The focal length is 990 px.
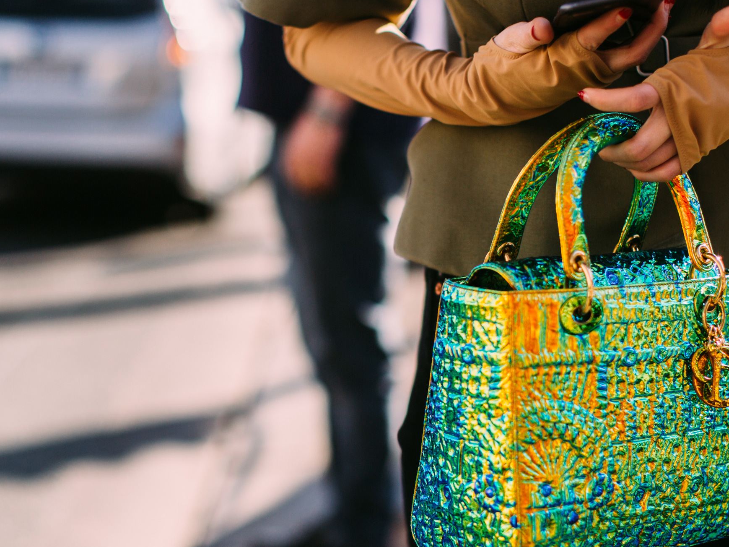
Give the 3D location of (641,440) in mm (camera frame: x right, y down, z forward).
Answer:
(285, 172, 1006)

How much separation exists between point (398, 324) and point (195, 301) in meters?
2.60

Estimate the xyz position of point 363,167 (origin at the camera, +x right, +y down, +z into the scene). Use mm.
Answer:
(-2, -259, 2431)

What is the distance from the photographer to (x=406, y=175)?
2.78 metres

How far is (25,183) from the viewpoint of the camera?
8174 mm

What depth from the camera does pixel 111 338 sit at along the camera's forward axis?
15.3 ft

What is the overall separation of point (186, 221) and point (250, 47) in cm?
475

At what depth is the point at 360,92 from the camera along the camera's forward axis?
4.33 ft

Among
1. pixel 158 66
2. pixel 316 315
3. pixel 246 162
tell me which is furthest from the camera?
pixel 246 162

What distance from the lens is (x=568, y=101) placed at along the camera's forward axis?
3.91 feet

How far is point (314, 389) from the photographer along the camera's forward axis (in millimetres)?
4043

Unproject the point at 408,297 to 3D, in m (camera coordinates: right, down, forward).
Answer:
(0.24, 0.13, 5.46)

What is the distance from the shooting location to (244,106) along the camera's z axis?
253 centimetres

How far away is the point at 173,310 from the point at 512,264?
4186mm

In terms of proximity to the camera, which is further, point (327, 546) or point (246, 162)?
point (246, 162)

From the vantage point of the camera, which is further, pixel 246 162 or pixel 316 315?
pixel 246 162

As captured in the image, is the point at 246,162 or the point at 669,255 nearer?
the point at 669,255

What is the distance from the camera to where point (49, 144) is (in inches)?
254

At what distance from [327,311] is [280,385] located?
1.70m

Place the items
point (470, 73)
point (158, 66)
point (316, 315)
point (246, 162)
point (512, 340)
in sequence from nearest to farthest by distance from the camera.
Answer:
1. point (512, 340)
2. point (470, 73)
3. point (316, 315)
4. point (158, 66)
5. point (246, 162)

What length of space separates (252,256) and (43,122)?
164 centimetres

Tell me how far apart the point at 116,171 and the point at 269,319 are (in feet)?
6.88

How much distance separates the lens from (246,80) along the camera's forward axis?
97.5 inches
